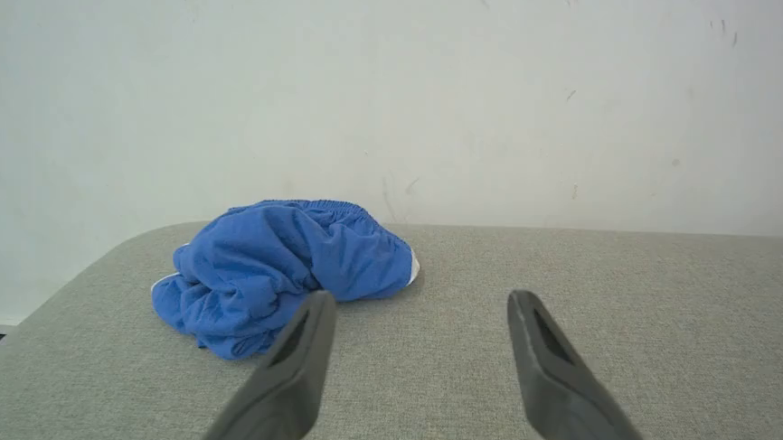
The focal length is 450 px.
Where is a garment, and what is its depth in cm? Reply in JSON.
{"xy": [282, 269], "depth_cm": 29.5}
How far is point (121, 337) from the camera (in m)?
0.333
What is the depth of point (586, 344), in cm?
30.7
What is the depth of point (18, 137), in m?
0.613
